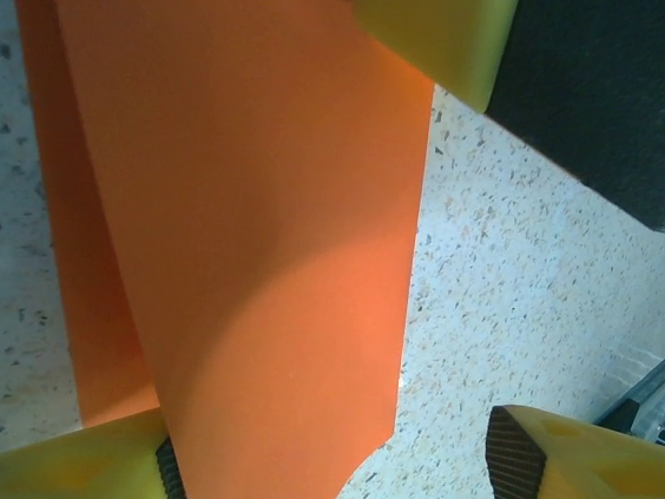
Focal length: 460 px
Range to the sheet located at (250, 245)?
approximately 4.3in
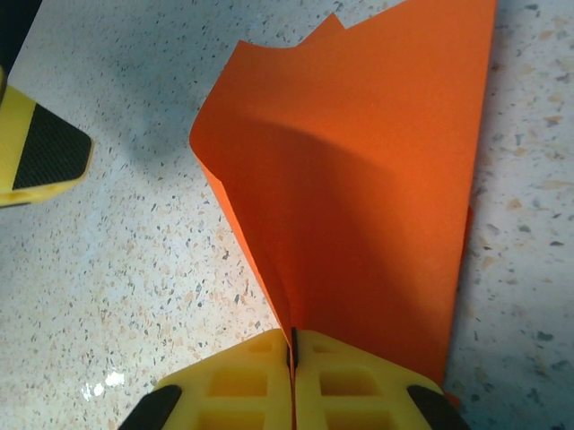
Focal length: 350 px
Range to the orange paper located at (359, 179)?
approximately 4.0in
